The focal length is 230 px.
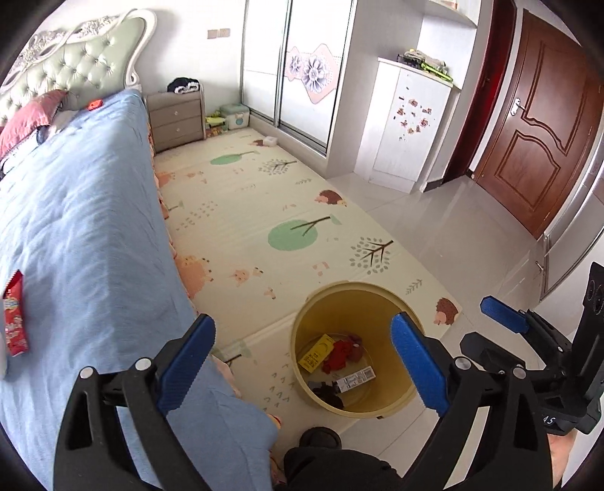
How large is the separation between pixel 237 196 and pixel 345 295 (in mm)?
784

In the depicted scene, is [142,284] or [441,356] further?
[142,284]

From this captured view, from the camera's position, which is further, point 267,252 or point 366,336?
point 267,252

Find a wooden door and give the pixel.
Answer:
[536, 132]

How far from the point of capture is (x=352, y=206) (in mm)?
1121

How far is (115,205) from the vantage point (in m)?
0.247

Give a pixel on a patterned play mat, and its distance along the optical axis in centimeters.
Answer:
[264,226], 94.8 centimeters

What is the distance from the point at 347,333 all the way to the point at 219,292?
42.6 cm

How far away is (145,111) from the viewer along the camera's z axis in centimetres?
103.2

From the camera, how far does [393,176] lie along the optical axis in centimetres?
123.9

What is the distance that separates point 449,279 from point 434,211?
516mm

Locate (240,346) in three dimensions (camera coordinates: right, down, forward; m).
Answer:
(-0.184, 0.274, 0.623)

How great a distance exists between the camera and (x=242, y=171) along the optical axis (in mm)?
1216

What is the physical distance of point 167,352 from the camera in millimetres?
74

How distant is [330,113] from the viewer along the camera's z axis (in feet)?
3.496

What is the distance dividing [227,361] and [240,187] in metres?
0.834

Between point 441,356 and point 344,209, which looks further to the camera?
point 344,209

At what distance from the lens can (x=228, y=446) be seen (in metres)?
0.153

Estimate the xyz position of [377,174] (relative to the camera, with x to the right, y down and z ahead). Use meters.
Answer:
(0.434, -0.459, 1.263)
